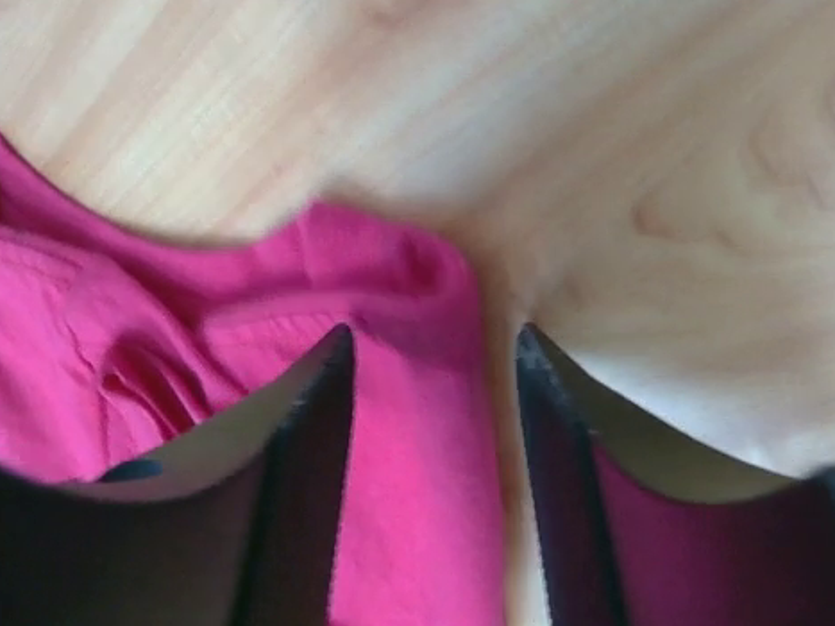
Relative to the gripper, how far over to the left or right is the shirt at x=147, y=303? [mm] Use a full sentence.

In the left-right direction, the shirt at x=147, y=303 is displaced from the claw by 82 mm to the left.

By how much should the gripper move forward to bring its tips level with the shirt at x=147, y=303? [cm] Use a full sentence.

Measured along the approach axis, the fingertips are short of the shirt at x=147, y=303 by 3.3 cm.

